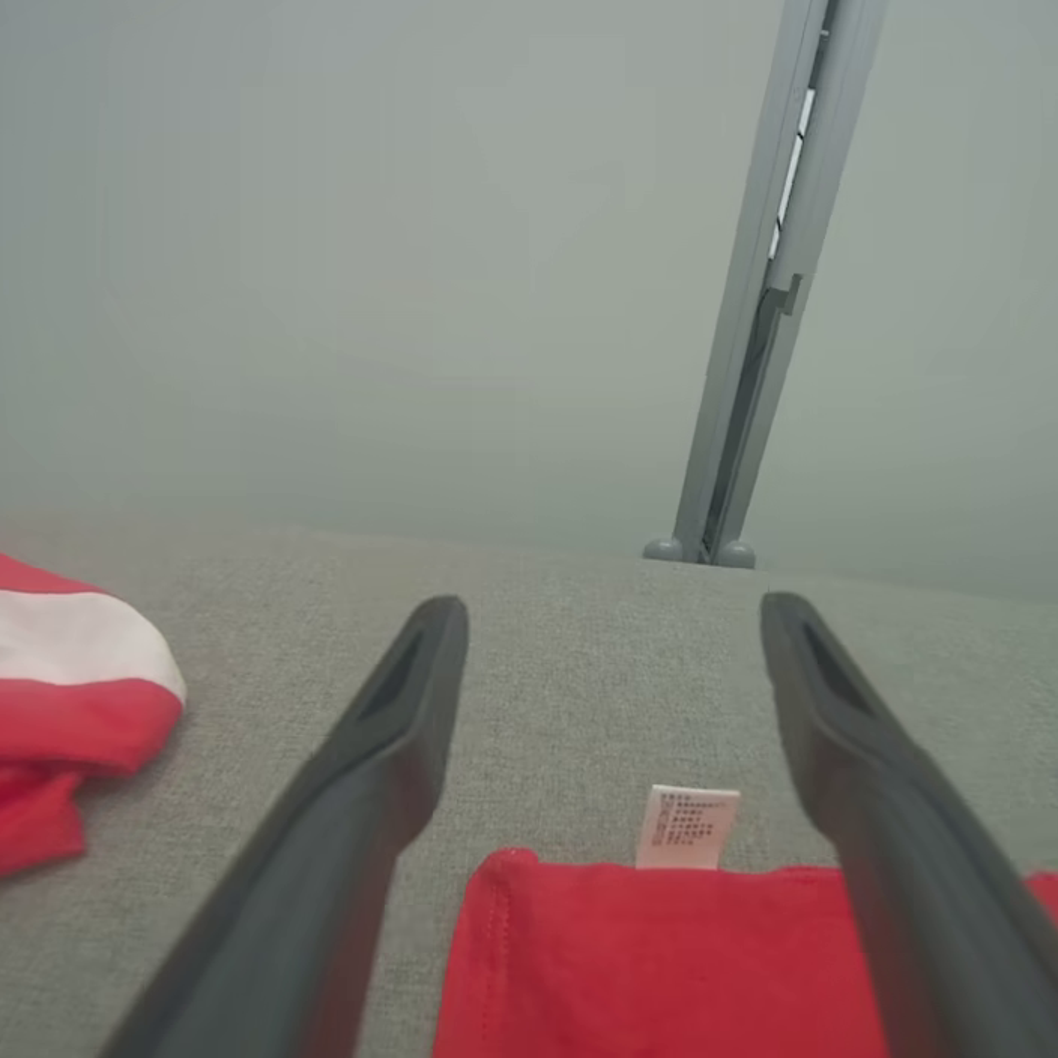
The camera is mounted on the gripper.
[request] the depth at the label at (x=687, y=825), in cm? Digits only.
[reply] 22.6
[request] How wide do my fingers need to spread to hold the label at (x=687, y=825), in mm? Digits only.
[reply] 27
